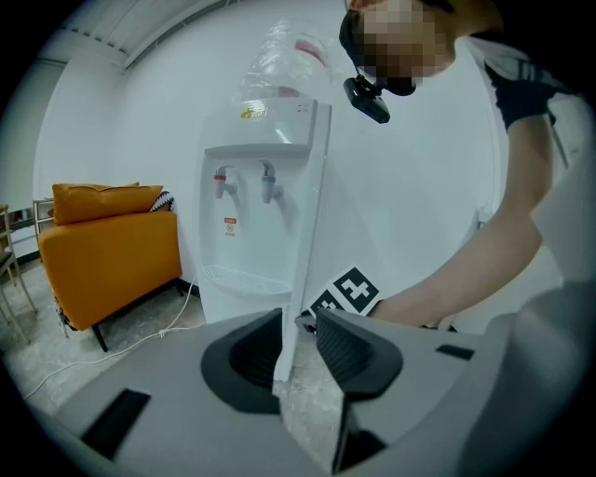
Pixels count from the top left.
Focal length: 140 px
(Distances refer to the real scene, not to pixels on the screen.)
[INFO] Euclidean the point at (330, 221)–the point at (354, 146): 306 millimeters
[INFO] the point at (219, 278) camera distance: 296 millimeters
[INFO] depth of the point at (354, 146): 459 millimeters
[INFO] the point at (330, 221) depth (from camera): 535 millimeters
[INFO] 3D dist the point at (197, 226) to the point at (244, 122): 255 millimeters
